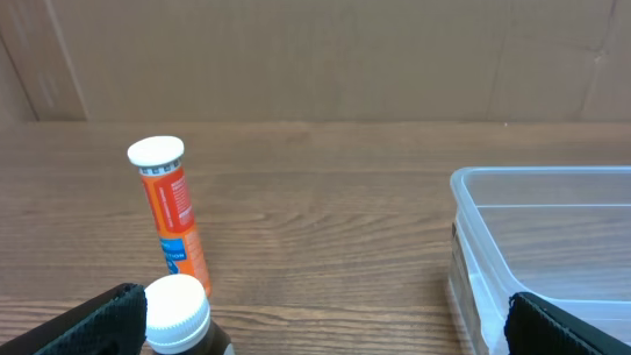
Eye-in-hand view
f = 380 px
Q: Along the viewing direction, how far away is the point at (295,288)? No need to be exact.
A: 32 cm.
Q: Depth check: which is nearer the camera, the brown cardboard wall at (324,32) or the white cap at (179,328)?
A: The white cap.
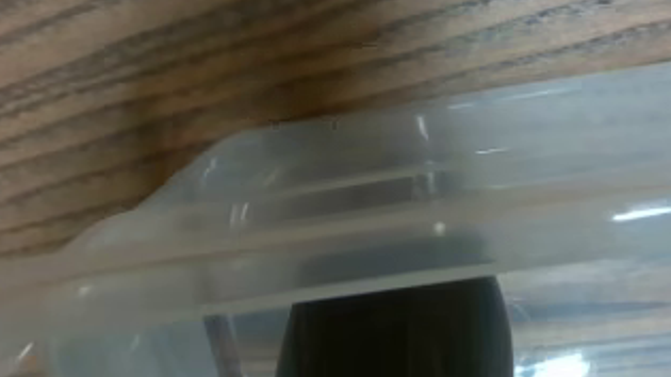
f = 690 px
Q: Along the viewing direction, how far away is the bottle at (388,358)? No need to be exact.
A: 9 cm.
Q: Depth check: which is nearer the camera, the point at (11,294) or the point at (422,333)?
A: The point at (422,333).
